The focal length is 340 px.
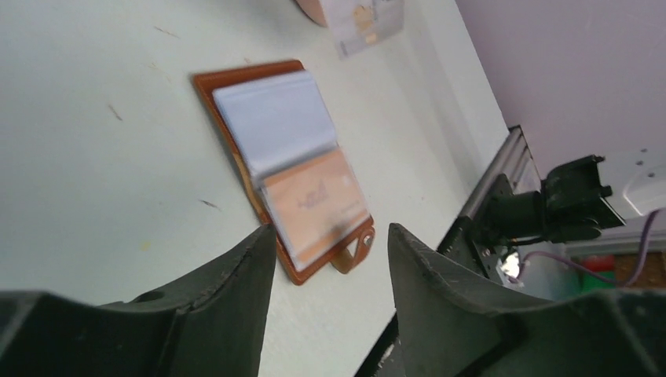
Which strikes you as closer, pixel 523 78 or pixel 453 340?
pixel 453 340

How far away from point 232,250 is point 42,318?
0.248ft

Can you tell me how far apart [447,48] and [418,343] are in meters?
0.543

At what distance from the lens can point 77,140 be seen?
0.554 ft

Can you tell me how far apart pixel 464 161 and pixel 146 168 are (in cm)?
41.9

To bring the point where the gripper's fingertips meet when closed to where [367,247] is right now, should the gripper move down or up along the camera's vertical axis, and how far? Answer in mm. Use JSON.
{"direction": "down", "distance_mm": 29}

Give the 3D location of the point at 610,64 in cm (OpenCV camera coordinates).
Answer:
(48.1, -21.9, 58.3)

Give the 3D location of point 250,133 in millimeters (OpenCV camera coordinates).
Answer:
(-58, -39, 233)

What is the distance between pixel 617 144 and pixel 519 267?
1.125 ft

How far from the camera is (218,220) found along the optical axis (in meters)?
0.211

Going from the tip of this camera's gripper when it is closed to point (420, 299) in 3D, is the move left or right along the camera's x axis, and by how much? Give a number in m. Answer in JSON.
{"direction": "right", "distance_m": 0.025}

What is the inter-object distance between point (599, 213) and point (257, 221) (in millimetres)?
386

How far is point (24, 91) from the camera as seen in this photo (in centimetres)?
15.9

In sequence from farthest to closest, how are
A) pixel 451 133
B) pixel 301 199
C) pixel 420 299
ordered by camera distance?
1. pixel 451 133
2. pixel 301 199
3. pixel 420 299

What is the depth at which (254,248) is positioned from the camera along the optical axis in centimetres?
11.1

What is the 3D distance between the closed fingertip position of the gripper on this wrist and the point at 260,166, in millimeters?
101

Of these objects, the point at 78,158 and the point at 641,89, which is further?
the point at 641,89

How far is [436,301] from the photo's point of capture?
7.9cm

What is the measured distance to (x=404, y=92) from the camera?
0.409 m

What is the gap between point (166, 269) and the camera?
18.5 centimetres

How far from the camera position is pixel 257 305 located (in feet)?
0.373

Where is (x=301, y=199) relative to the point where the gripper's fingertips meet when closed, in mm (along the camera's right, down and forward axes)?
(-23, -11, 98)

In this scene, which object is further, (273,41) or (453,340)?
(273,41)

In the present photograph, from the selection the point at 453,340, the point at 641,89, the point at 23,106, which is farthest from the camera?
the point at 641,89

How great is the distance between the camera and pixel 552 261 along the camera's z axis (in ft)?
2.146

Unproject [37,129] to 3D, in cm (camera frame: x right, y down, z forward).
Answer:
(-14.2, -2.9, 15.9)

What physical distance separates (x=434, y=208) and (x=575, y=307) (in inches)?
14.64
